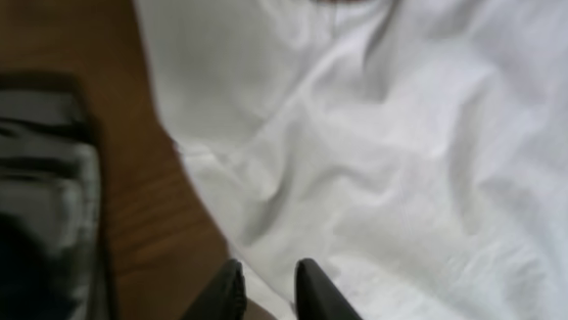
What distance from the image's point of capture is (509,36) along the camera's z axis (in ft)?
0.952

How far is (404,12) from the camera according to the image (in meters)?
0.287

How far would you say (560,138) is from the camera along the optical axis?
0.294 metres

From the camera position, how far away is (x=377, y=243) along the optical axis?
0.291 meters

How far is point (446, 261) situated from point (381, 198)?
79mm

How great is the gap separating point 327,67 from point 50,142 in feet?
0.742

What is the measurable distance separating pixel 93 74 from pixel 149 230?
0.145m

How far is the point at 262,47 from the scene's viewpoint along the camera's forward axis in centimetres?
28.4

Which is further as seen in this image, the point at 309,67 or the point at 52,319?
the point at 309,67

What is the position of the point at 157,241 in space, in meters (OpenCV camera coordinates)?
(-0.110, 0.071, 0.285)

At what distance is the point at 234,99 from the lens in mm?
284

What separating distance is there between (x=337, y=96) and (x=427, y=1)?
0.369 feet

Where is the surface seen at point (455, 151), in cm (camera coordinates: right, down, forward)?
(14.7, -0.7, 29.1)

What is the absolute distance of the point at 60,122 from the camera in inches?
9.84

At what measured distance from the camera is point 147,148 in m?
0.283

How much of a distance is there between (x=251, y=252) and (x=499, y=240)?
8.47 inches

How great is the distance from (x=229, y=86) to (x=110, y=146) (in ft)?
0.380

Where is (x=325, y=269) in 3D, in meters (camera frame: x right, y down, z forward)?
(0.036, 0.095, 0.290)

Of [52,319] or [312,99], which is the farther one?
[312,99]

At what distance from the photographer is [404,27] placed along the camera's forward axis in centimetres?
28.7

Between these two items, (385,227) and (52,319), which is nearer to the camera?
(52,319)
